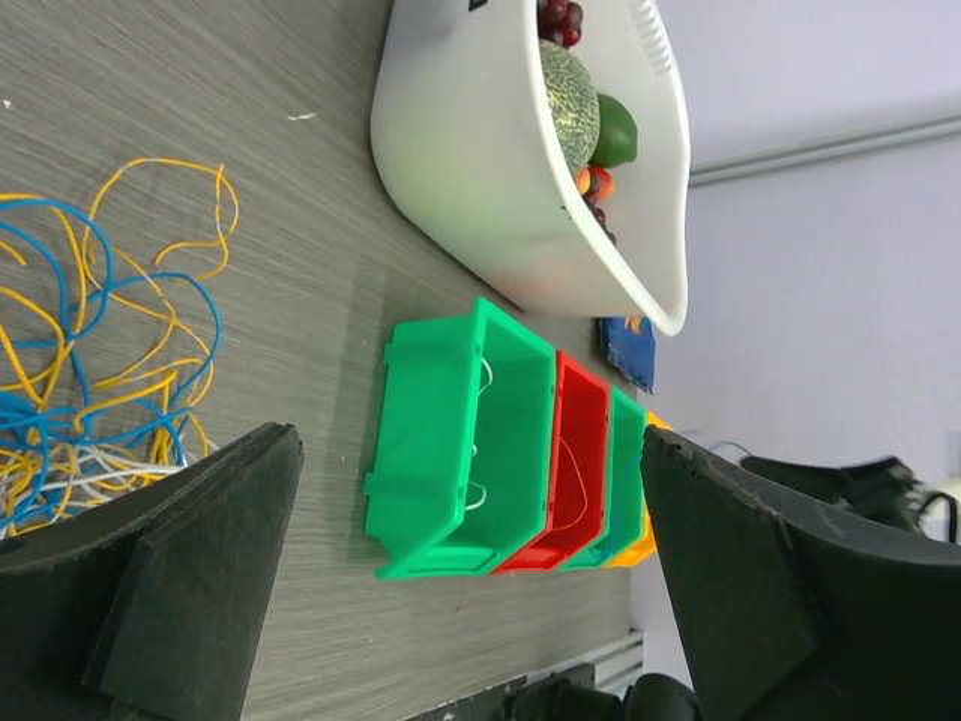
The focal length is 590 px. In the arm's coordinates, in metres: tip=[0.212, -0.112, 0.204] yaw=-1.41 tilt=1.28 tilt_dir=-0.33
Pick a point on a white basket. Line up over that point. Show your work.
White basket: at (469, 158)
Going straight down, the gripper lands at: (101, 438)
Error right in the picture ≈ 0.156 m
Error up in the picture ≈ 0.168 m
Picture right, in the arm's axes = (cos(yaw), sin(yaw)) = (cos(-1.41), sin(-1.41)) = (0.160, -0.987)
Picture up, in the arm's axes = (-sin(yaw), cos(yaw)) = (0.987, 0.160)
Move = error right × picture right + error up × picture up = 0.156 × (0.160, -0.987) + 0.168 × (0.987, 0.160) = (0.191, -0.127) m
Goal = tip + move = (0.212, -0.112) + (0.191, -0.127) = (0.403, -0.239) m
Distance to move = √(0.191² + (-0.127)²) = 0.229 m
Already lined up (within 0.02 m)? 0.229 ≥ 0.02, so no
